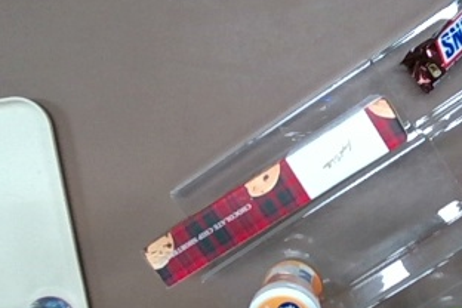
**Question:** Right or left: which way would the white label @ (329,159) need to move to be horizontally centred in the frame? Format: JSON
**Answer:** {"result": "left"}

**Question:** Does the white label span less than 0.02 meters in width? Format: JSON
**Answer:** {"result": false}

